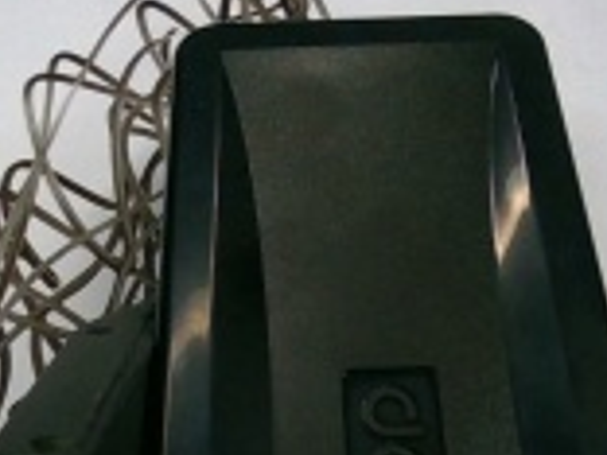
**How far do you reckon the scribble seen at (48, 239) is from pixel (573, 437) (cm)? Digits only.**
8.8

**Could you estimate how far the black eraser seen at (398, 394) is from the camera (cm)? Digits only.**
7.7

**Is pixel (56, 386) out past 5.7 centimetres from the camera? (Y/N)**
Y

